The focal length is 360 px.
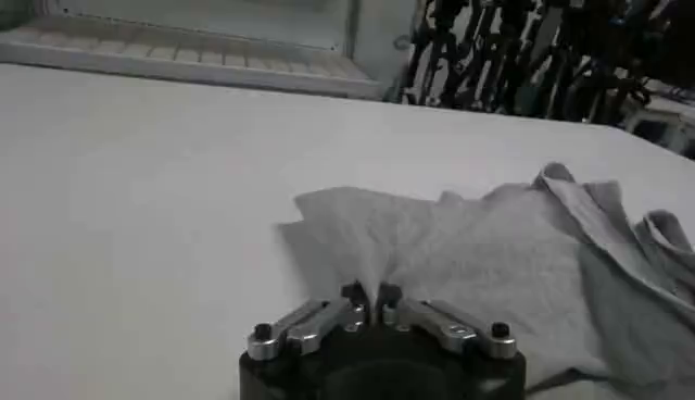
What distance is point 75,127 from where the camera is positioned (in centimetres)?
37.0

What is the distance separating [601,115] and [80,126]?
1.622 metres

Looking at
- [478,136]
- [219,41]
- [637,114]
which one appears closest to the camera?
[478,136]

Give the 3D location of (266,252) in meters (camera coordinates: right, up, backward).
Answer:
(-0.060, -0.035, -0.262)

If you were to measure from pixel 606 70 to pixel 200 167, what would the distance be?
1.528m

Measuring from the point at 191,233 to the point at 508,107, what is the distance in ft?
4.802

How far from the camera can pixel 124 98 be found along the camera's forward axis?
45.5 cm

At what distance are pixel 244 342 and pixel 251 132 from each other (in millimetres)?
300

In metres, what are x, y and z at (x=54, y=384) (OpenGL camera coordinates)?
(-0.135, -0.083, -0.164)

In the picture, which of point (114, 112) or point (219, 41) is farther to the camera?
point (219, 41)

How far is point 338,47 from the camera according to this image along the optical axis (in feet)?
4.198

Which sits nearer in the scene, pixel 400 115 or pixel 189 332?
pixel 189 332

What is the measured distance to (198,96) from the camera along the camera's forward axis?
20.15 inches

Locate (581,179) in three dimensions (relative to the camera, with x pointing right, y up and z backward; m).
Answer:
(0.330, 0.035, -0.505)

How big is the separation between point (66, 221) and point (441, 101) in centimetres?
108.7

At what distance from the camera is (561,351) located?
0.207 metres

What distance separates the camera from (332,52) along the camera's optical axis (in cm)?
128.1

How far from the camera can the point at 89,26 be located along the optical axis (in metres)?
0.981

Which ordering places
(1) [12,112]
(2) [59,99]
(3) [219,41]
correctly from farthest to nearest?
(3) [219,41] > (2) [59,99] > (1) [12,112]

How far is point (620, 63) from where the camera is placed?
52.91 inches

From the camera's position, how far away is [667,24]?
1.287 metres

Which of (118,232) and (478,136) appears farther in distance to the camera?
(478,136)

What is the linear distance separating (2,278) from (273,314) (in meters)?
0.155
